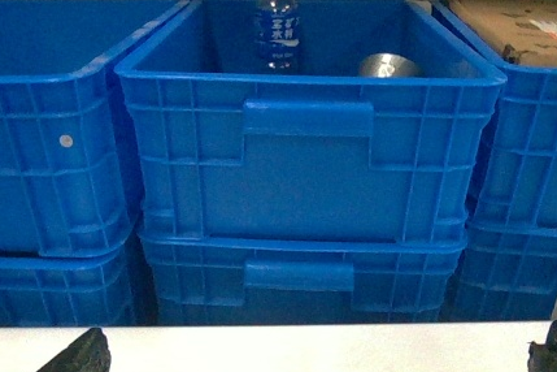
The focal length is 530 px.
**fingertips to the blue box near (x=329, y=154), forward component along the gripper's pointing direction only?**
33.3 cm

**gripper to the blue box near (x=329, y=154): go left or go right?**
right

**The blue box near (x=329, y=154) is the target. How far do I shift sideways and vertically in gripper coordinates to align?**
right: 3.3 cm, then down: 11.1 cm

